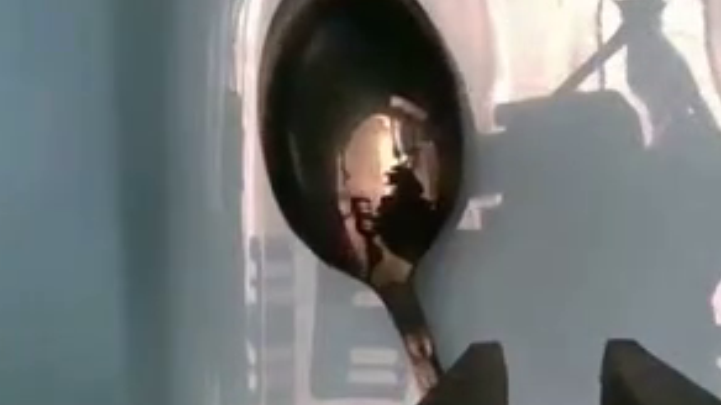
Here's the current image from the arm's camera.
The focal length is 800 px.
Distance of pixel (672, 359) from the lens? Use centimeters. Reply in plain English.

12.9 centimeters or so.

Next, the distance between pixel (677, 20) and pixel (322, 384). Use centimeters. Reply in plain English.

I get 8.6 centimeters.

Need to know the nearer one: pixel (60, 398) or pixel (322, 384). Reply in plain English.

The nearer one is pixel (60, 398).

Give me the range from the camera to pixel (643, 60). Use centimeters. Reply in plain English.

Roughly 12.7 centimeters.

